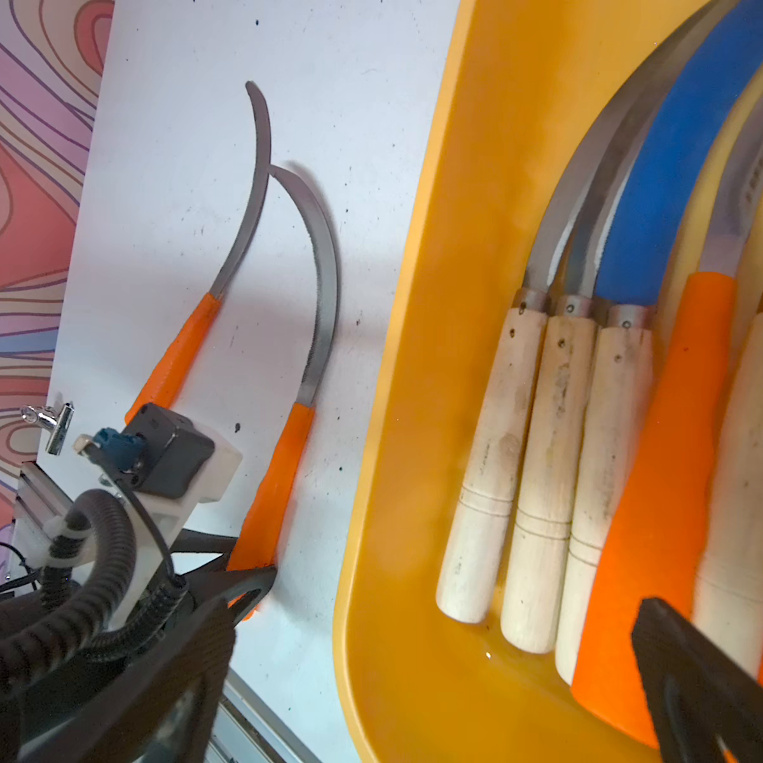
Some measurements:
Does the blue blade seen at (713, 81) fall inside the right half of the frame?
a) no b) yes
b) yes
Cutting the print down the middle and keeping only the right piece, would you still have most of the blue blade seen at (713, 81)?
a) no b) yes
b) yes
